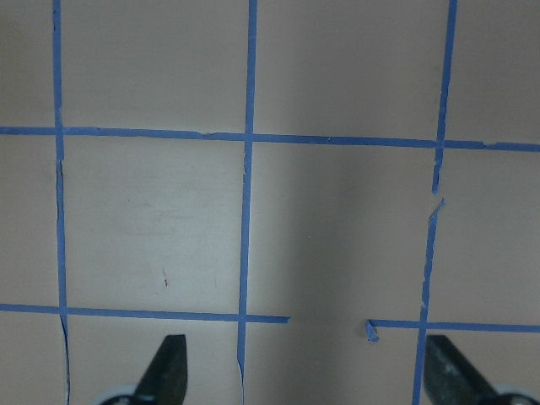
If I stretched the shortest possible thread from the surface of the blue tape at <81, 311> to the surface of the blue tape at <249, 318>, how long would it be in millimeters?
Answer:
about 11 mm
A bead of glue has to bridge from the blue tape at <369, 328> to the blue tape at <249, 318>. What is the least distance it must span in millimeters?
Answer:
about 100 mm
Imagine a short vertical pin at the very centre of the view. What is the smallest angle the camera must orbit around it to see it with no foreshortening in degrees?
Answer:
about 83 degrees
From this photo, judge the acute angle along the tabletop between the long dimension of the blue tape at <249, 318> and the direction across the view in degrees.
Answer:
about 0 degrees
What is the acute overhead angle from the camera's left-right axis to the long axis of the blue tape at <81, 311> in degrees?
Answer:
about 2 degrees
